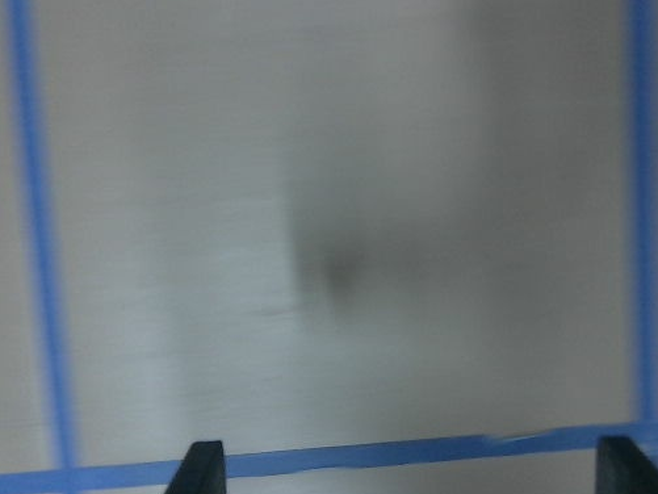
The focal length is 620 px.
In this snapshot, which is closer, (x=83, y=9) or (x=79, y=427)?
(x=83, y=9)

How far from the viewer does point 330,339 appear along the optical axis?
10.01 inches

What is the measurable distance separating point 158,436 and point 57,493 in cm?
5.3

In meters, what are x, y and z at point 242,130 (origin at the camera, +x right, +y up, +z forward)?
(-0.034, 0.046, 0.243)

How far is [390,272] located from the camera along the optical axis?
247 millimetres

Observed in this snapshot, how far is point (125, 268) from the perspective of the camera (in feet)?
0.844

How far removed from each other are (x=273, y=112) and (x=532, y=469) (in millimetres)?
182

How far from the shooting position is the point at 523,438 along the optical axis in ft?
0.835

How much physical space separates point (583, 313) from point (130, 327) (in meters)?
0.185

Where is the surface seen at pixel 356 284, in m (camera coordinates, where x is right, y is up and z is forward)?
(0.011, -0.015, 0.249)

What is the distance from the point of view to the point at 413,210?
0.794ft

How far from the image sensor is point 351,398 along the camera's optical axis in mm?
258

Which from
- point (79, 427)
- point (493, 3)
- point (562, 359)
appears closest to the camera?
point (493, 3)

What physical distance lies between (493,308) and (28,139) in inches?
7.82

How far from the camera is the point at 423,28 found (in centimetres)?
22.9

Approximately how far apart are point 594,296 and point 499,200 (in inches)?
2.15

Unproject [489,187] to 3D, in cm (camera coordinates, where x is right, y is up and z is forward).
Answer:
(6.3, 2.3, 23.7)

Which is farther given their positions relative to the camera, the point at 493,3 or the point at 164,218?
the point at 164,218

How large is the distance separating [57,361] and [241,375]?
0.259 ft

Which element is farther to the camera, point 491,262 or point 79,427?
point 79,427

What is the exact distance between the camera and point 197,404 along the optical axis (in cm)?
26.4

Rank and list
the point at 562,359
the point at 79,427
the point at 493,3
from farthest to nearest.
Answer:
the point at 79,427
the point at 562,359
the point at 493,3

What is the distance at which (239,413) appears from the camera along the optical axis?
0.263 meters
